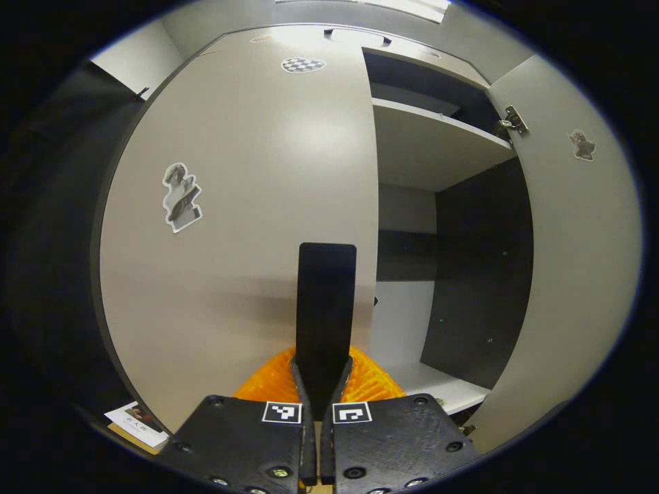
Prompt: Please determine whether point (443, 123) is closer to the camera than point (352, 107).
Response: no

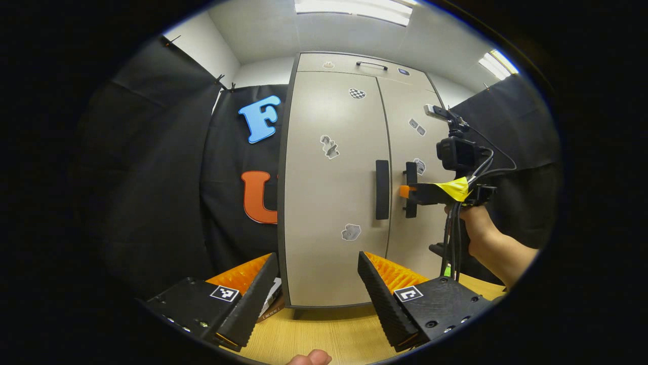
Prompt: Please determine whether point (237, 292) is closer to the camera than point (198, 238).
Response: yes

